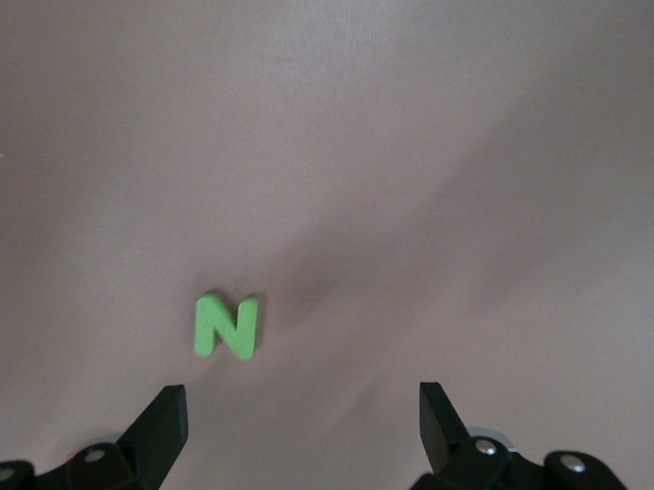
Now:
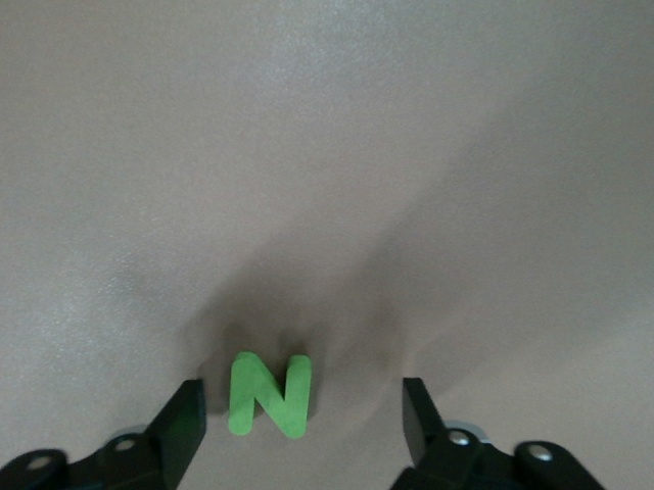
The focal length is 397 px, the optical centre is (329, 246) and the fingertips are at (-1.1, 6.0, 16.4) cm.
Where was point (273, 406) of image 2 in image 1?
[228, 335]
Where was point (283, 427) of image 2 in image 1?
[236, 350]
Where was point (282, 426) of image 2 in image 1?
[235, 349]
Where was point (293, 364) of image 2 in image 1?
[244, 305]
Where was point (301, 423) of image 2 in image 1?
[250, 347]
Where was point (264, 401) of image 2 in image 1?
[221, 331]
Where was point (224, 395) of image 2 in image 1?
[191, 327]
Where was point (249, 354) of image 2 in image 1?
[210, 296]
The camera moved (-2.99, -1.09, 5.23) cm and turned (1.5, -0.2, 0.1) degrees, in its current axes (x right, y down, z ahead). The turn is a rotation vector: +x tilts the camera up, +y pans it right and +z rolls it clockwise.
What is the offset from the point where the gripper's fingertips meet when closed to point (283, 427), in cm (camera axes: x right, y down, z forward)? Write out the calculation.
Same point in image 1: (236, 350)
Lens distortion: small
Without the rotation = (236, 350) rotated by (-1.5, 0.2, -0.1) degrees = (237, 361)
Disparity in y = 361 − 427 = -66 px
Pixels from centre = 361 − 246 = 115 px
Depth = (focal length × move down − pixels from centre × move ahead) ÷ disparity = (397 × (-1.09) − 115 × 5.23) ÷ (-66) = (-432.73 − 601.45) ÷ (-66) = -1034.18 ÷ (-66) = 15.7 cm
Right of the camera = (x − centre x) × depth ÷ focal length = (283 − 329) × 15.7 ÷ 397 = -1.8 cm
Down from the camera = (y − centre y) × depth ÷ focal length = (427 − 246) × 15.7 ÷ 397 = 7.2 cm
Offset = (right, down, depth) − fingertips = (-1.8, 7.2, 15.7) − (-1.1, 6.0, 16.4) = (-0.7, 1.2, -0.7) cm
Would closing now pinch that exact spot? maybe
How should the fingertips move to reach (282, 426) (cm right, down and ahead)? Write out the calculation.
Same point in image 1: (235, 349)
Lens distortion: small
Without the rotation = (235, 349) rotated by (-1.5, 0.2, -0.1) degrees = (236, 360)
Disparity in y = 360 − 426 = -66 px
Pixels from centre = 360 − 246 = 114 px
Depth = (focal length × move down − pixels from centre × move ahead) ÷ disparity = (397 × (-1.09) − 114 × 5.23) ÷ (-66) = (-432.73 − 596.22) ÷ (-66) = -1028.95 ÷ (-66) = 15.6 cm
Right of the camera = (x − centre x) × depth ÷ focal length = (282 − 329) × 15.6 ÷ 397 = -1.8 cm
Down from the camera = (y − centre y) × depth ÷ focal length = (426 − 246) × 15.6 ÷ 397 = 7.1 cm
Offset = (right, down, depth) − fingertips = (-1.8, 7.1, 15.6) − (-1.1, 6.0, 16.4) = (-0.7, 1.1, -0.8) cm
Would closing now pinch that exact spot? maybe
